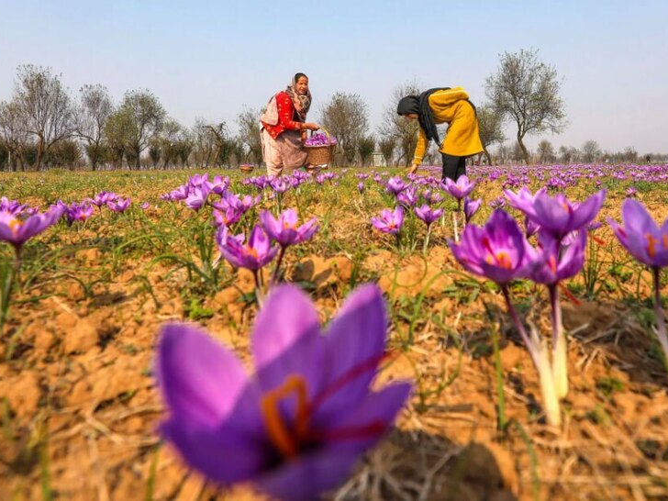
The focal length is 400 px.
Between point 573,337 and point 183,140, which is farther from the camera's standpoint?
point 183,140

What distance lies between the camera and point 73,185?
1020cm

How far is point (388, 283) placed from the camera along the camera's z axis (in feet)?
6.61

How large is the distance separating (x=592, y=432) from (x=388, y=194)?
3665mm

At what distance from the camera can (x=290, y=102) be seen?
6817mm

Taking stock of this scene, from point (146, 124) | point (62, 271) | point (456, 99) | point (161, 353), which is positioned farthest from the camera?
point (146, 124)

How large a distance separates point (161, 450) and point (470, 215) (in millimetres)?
2103

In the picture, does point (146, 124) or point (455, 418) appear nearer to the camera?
point (455, 418)

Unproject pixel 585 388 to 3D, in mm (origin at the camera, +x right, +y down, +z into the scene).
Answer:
(804, 441, 1250)

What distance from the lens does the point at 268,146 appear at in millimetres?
7221

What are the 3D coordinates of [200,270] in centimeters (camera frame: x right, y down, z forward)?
(-69, 10, 208)

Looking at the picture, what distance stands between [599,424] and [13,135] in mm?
68781

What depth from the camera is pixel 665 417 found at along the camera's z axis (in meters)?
1.06

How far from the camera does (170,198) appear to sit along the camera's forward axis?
150 inches

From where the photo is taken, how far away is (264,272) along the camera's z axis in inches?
84.4

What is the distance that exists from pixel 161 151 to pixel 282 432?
75.0 m

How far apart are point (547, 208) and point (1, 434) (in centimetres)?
158

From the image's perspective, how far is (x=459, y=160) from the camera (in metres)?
6.48

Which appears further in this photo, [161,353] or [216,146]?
[216,146]

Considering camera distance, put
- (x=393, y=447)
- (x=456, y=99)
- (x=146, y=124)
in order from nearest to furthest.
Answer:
(x=393, y=447) < (x=456, y=99) < (x=146, y=124)

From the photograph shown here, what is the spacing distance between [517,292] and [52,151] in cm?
7246

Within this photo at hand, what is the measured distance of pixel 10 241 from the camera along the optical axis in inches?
68.5

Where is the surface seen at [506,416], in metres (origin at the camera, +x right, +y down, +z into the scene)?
(0.51, 0.49, 1.15)
